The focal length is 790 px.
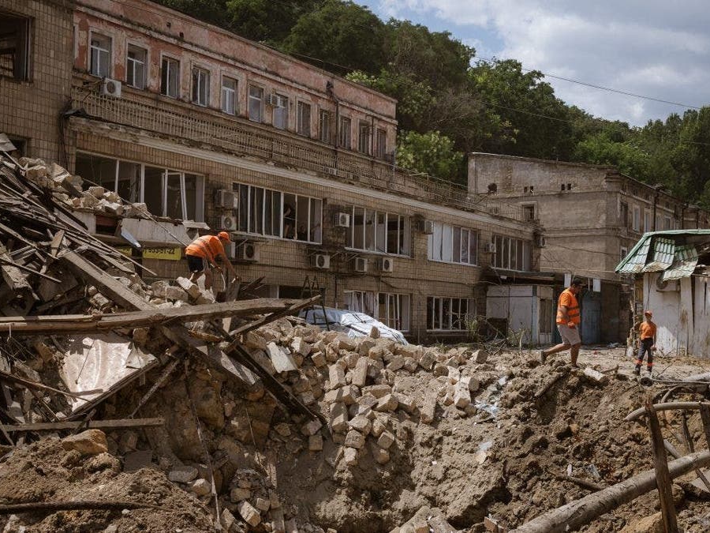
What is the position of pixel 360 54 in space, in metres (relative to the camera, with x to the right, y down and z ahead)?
(0.32, -11.70, 43.98)

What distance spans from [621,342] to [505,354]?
24469mm

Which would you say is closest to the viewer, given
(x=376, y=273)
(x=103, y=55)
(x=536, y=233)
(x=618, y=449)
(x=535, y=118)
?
(x=618, y=449)

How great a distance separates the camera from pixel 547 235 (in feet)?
131

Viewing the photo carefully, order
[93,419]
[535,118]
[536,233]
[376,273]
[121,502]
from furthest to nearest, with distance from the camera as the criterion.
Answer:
1. [535,118]
2. [536,233]
3. [376,273]
4. [93,419]
5. [121,502]

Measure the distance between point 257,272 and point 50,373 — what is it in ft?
40.3

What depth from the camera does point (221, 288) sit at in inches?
715

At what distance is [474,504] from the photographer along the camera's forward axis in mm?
9894

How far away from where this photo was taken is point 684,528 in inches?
349

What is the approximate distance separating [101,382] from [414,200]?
65.3ft

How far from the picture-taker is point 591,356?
25004 mm

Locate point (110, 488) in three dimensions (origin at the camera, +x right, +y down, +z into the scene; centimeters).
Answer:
(-217, 196, 699)

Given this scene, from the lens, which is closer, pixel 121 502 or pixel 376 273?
pixel 121 502

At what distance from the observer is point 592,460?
10.6 metres

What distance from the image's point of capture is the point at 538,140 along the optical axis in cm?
5419

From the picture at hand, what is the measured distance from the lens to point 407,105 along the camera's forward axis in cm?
4321

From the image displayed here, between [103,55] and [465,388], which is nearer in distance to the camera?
[465,388]

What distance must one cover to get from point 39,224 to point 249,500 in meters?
4.80

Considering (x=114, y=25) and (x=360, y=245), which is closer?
(x=114, y=25)

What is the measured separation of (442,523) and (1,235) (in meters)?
6.66

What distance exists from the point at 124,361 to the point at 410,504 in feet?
13.2

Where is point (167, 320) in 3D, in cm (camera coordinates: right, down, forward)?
(-215, 62, 910)

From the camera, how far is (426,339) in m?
27.6
